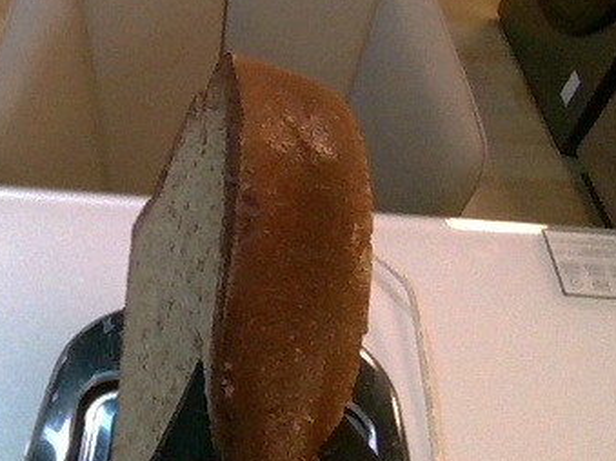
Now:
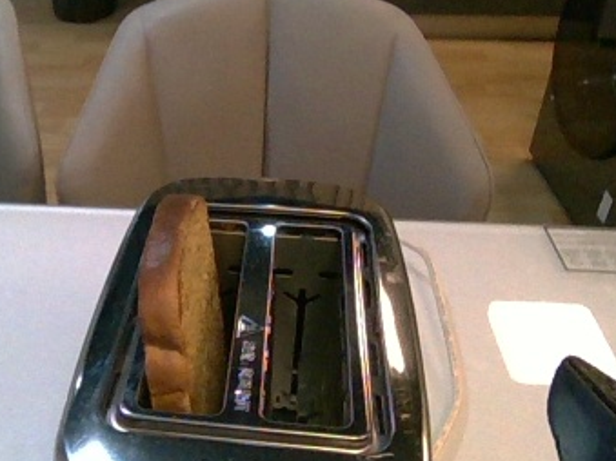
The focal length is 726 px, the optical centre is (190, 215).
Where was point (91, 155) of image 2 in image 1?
[7, 111]
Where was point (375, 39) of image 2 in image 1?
out of view
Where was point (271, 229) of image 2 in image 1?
hidden
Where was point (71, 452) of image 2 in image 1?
out of view
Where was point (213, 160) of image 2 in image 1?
[158, 104]
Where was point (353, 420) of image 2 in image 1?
out of view
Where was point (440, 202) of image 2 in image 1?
[423, 175]
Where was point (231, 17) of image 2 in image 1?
out of view
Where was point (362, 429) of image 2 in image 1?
out of view
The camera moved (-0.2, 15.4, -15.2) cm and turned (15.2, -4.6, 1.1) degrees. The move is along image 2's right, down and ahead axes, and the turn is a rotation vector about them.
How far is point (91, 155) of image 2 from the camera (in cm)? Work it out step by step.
Same point in image 1: (7, 111)
Lens distortion: small
Without the rotation = (7, 111) rotated by (-15.2, 4.6, -1.1) degrees = (68, 308)
Shift in y = 308 - 155 = 153 px
Pixels from centre = 308 - 215 = 93 px
Depth = (focal length * move down - pixels from centre * move ahead) / shift = (726 * 15.4 - 93 * (-15.2)) / 153 = (11180.4 - (-1413.6)) / 153 = 12594 / 153 = 82.3 cm
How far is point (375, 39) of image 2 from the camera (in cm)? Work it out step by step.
Same point in image 1: out of view, so can't triangulate
Estimated depth ≈ 86.6 cm
